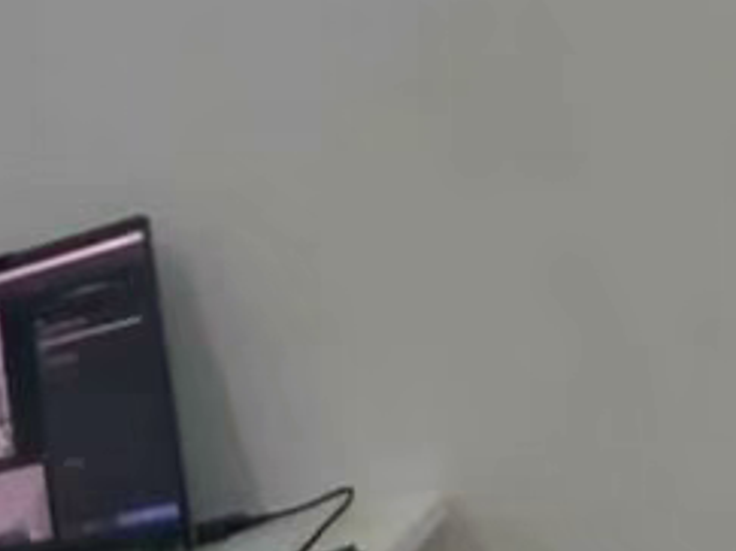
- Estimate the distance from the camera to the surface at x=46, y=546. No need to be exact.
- ~0.81 m
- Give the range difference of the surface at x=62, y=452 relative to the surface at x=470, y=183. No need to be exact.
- ~0.11 m
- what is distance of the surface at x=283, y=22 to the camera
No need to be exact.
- ~0.76 m
